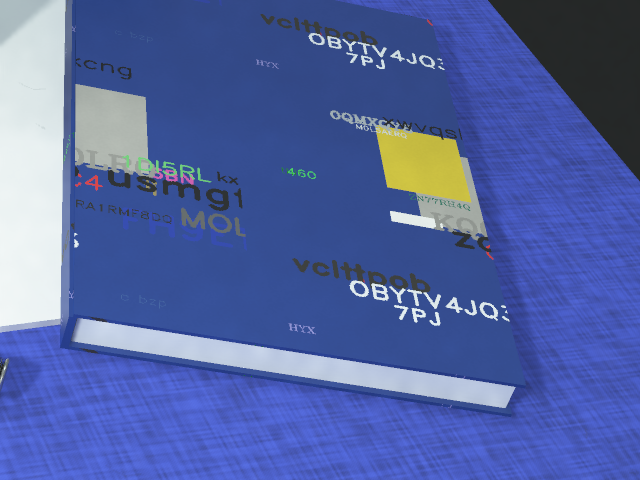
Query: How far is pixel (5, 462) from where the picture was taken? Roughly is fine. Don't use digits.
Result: forty-three centimetres
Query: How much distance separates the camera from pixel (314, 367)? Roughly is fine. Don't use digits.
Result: forty-eight centimetres
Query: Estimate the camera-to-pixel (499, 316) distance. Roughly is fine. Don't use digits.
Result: fifty-one centimetres
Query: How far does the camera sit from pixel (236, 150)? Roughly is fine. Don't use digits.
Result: fifty-three centimetres
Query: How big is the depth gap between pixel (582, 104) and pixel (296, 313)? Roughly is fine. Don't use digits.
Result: one hundred fifty-six centimetres
